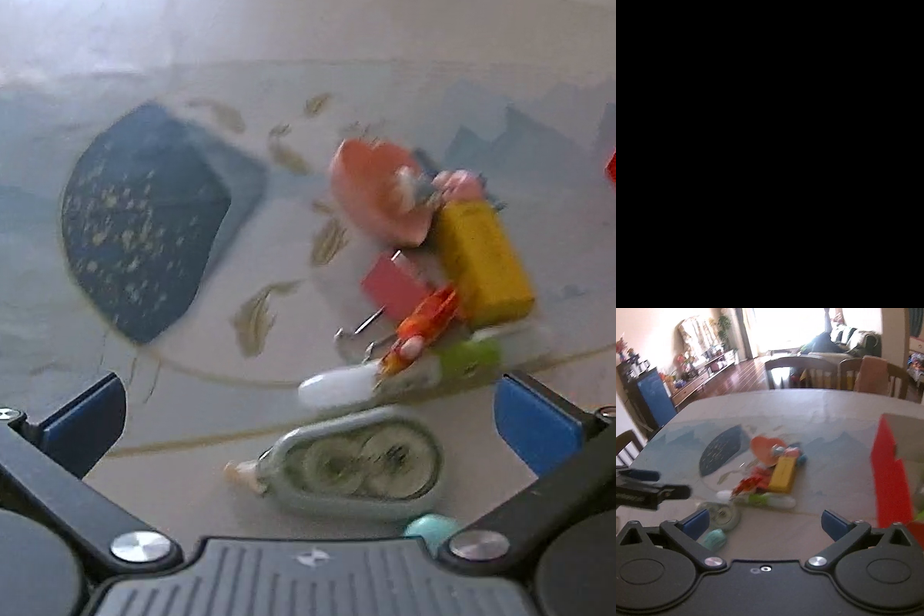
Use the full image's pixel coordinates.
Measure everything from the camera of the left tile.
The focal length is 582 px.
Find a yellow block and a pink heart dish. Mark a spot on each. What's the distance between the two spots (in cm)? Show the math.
Yellow block: at (484, 258), depth ≈ 29.9 cm
Pink heart dish: at (380, 189), depth ≈ 32.1 cm
Offset across the image ≈ 6.6 cm
Depth offset = 32.1 - 29.9 = 2.2 cm
Total distance = √(offset across the image² + depth offset²) = √(6.6² + 2.2²) = 7.0 cm
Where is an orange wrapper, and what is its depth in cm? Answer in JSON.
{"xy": [422, 323], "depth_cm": 25.6}
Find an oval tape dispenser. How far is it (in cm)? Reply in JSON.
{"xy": [356, 466], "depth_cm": 23.3}
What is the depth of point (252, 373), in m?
0.27
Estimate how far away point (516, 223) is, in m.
0.37
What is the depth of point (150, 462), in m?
0.23
